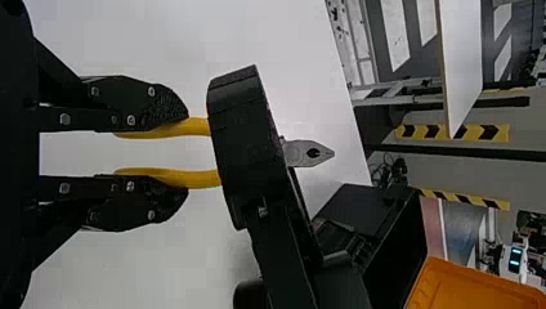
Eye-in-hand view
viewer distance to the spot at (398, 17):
237.9 centimeters
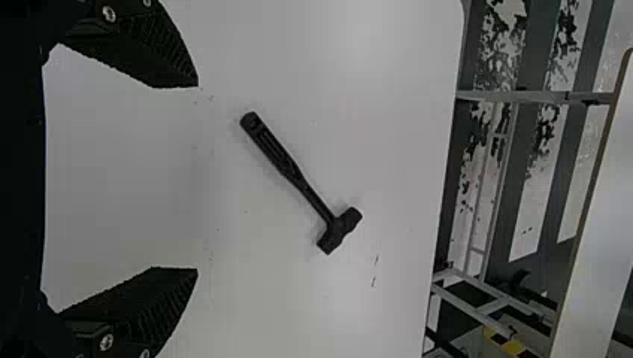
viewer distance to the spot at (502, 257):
225.0 centimeters
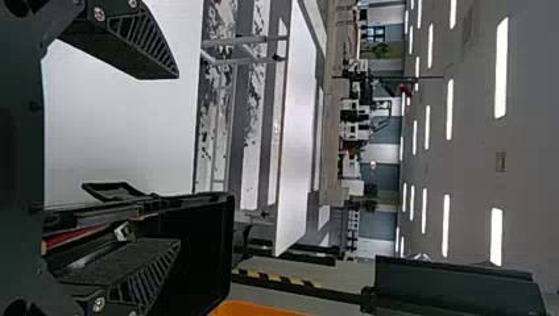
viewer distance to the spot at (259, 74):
287.9 centimeters
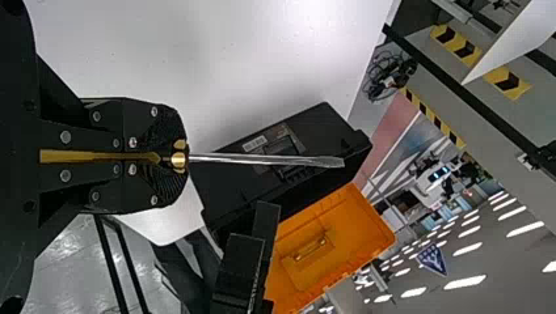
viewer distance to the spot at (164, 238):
74.1 centimeters
